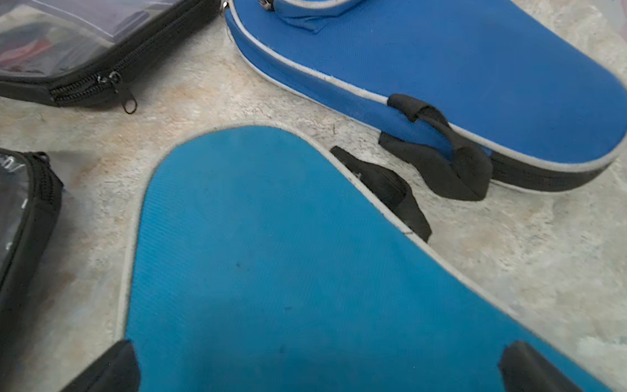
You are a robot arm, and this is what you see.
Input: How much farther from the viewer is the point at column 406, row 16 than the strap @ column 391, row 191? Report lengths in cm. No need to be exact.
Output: Roughly 6 centimetres
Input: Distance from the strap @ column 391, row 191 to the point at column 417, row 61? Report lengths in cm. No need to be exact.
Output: Roughly 9 centimetres
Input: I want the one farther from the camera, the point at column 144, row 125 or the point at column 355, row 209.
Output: The point at column 144, row 125
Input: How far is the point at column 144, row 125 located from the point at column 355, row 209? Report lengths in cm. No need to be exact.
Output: Roughly 17 centimetres
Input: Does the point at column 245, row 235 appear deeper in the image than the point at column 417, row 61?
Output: No
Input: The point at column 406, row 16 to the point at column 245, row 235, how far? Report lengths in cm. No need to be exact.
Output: Roughly 19 centimetres
